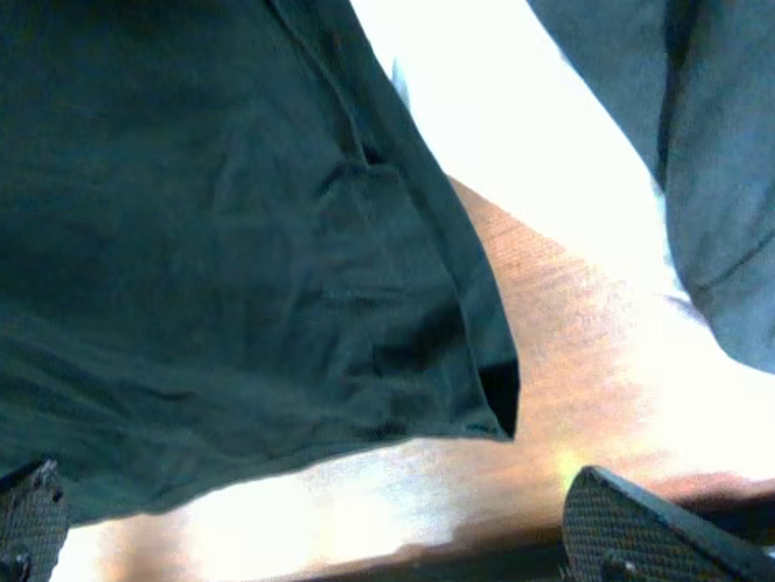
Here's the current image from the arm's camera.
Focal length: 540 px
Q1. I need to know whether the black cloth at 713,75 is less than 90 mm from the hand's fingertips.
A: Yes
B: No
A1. B

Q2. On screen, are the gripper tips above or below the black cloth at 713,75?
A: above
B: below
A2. B

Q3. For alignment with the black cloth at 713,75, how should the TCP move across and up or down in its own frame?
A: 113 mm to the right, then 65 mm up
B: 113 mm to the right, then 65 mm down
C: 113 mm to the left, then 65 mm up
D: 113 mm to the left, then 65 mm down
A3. A

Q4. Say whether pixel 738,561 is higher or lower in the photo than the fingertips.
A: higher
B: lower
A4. B

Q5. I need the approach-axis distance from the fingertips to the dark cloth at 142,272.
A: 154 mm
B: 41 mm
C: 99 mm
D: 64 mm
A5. A

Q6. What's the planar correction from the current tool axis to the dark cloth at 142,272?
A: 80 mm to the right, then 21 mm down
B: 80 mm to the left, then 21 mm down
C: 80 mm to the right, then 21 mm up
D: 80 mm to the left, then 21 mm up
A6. B

